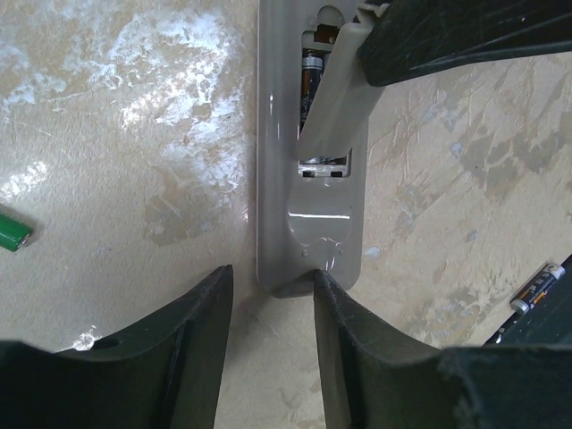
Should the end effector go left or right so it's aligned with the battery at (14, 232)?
Left
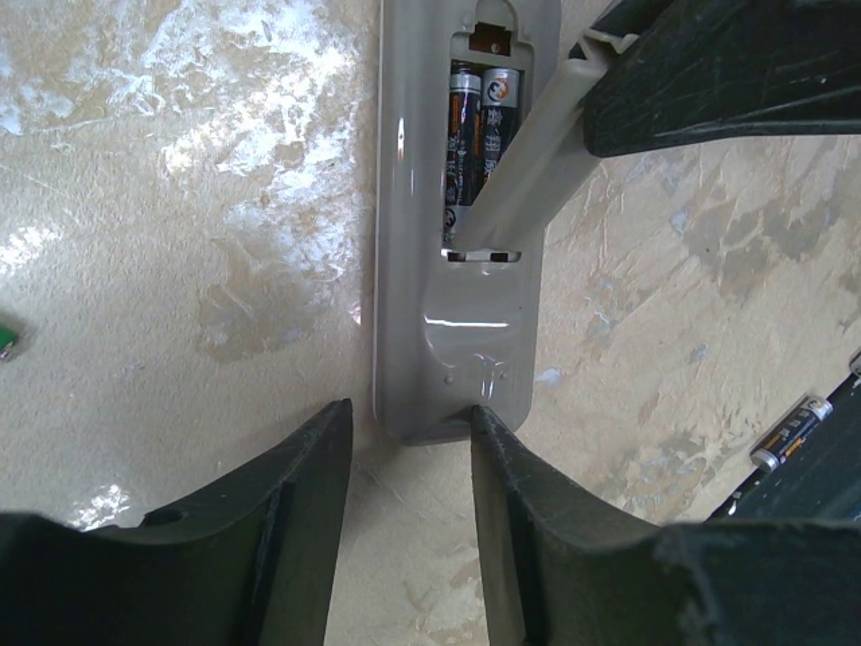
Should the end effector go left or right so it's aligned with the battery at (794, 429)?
Right
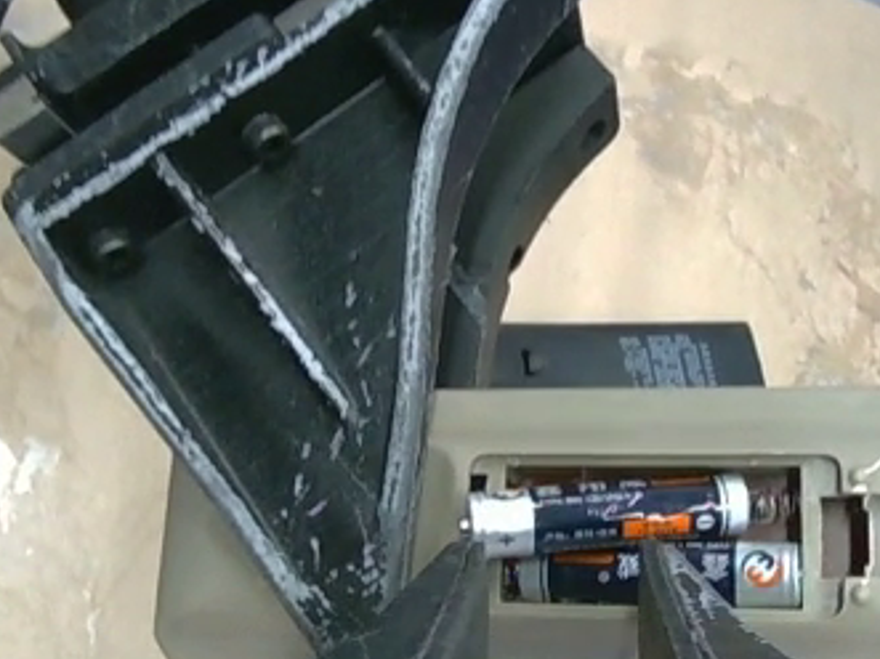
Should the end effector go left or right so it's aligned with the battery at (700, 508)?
Right
